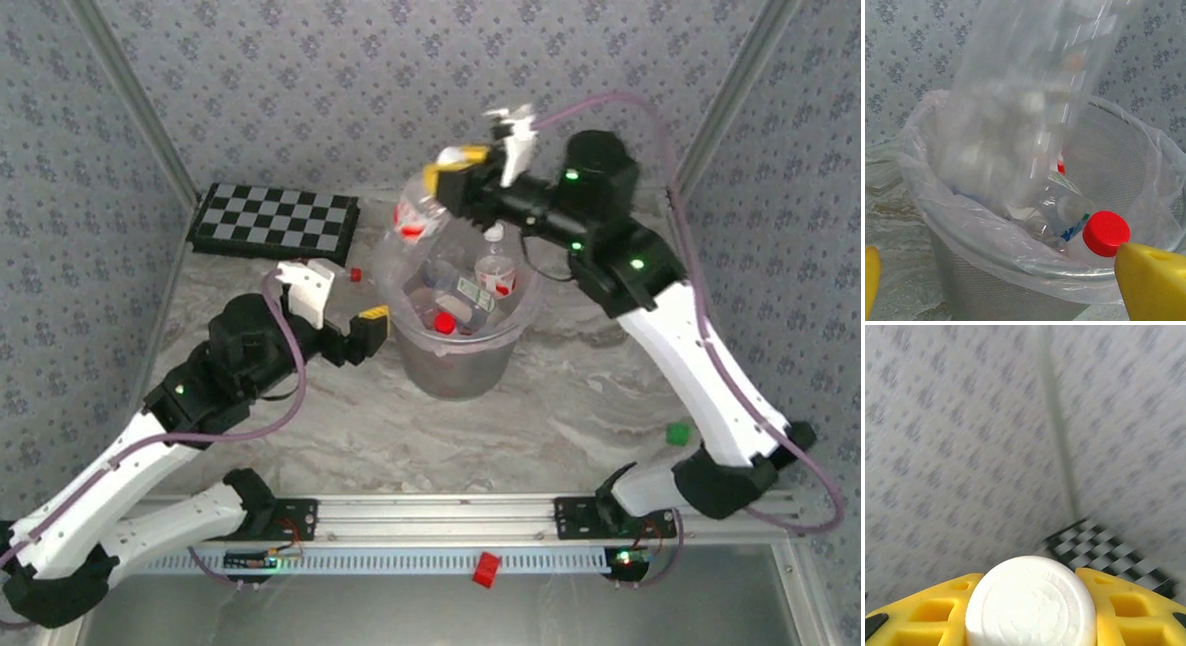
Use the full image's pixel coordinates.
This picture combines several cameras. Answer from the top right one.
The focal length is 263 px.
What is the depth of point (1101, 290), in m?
0.162
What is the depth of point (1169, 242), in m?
0.180
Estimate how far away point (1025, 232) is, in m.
0.184
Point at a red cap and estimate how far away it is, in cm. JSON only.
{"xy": [1106, 232], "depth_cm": 18.6}
